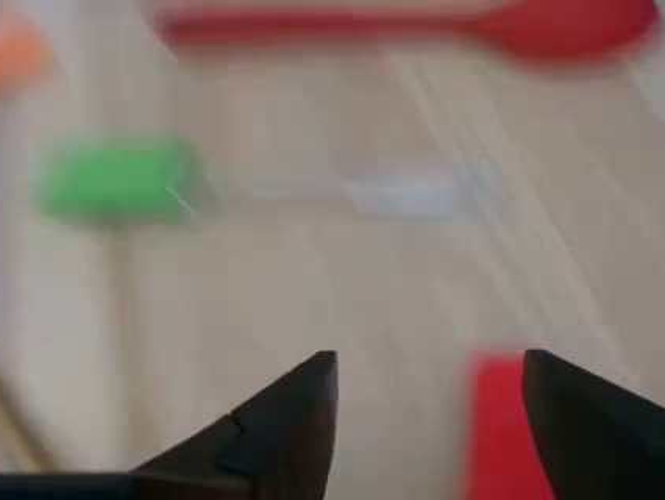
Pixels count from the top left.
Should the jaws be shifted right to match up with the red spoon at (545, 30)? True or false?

true

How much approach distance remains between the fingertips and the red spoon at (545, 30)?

10.3 cm.

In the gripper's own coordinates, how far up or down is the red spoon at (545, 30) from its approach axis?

Up by 7.7 cm.

